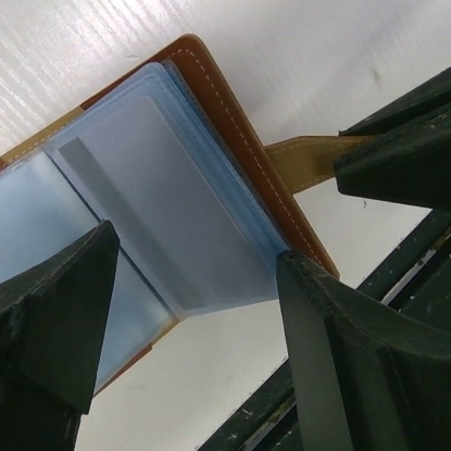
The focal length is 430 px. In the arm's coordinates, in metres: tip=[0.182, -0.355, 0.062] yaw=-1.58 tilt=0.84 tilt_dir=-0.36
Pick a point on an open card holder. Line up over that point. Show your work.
Open card holder: pixel (135, 189)
Where the gripper would land: (182, 252)
Offset right in the image ≈ -0.017 m
Offset up in the image ≈ 0.025 m
Image right, in the arm's axes = (cos(yaw), sin(yaw)) = (cos(-1.58), sin(-1.58)) = (-0.009, -1.000)
Image up, in the arm's axes = (-sin(yaw), cos(yaw)) = (1.000, -0.009)
Move = offset right · image right + offset up · image up = -0.017 · (-0.009, -1.000) + 0.025 · (1.000, -0.009) = (0.025, 0.017) m
Goal = tip + move = (0.182, -0.355) + (0.025, 0.017) = (0.207, -0.338) m
Length of the move = √(0.025² + 0.017²) = 0.030 m
Lined up already (within 0.02 m)? 0.030 ≥ 0.02, so no
